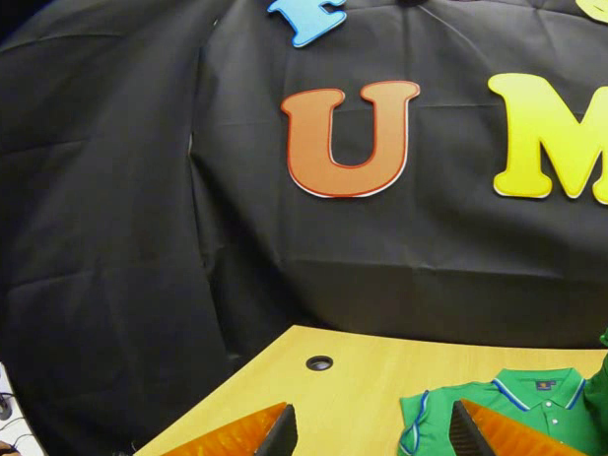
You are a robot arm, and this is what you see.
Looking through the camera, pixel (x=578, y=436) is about 19 cm away.
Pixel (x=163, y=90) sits 59 cm from the camera.
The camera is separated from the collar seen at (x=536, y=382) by 34 cm.
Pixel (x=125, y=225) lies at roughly 56 cm from the camera.
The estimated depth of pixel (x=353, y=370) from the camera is 49 cm.
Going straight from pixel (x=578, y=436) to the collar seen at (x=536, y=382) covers 15 cm.
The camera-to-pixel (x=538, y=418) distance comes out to 26 cm.
